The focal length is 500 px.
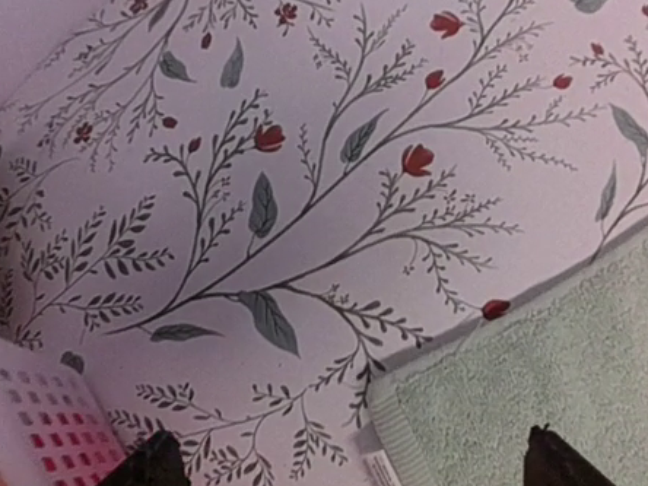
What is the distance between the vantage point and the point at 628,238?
0.188 meters

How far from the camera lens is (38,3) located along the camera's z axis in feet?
0.874

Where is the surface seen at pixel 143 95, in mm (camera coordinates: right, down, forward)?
(-106, -84, 269)

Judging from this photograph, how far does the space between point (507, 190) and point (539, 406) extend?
0.311ft

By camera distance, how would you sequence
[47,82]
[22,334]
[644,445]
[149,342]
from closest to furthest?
1. [644,445]
2. [149,342]
3. [22,334]
4. [47,82]

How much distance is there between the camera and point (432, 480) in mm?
195

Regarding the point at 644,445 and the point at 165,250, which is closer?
the point at 644,445

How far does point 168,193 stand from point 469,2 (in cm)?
18.5

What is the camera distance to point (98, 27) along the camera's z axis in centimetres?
29.3

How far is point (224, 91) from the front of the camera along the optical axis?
25.4 centimetres

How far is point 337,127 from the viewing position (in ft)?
0.763

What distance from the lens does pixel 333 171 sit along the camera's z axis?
0.754ft

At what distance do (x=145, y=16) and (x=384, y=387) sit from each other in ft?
0.851

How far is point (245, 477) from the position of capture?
218mm

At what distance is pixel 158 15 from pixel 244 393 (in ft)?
0.749

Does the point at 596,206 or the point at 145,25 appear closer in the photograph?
the point at 596,206

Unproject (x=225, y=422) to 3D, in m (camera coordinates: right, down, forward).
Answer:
(-0.047, 0.086, 0.225)

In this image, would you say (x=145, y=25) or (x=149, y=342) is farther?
(x=145, y=25)

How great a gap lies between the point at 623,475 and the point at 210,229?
224mm

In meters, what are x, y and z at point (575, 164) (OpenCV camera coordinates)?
(0.112, -0.034, 0.200)

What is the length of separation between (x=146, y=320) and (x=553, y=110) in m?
0.224

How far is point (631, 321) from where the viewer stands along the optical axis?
183 mm

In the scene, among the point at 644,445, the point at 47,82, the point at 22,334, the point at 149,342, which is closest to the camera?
the point at 644,445
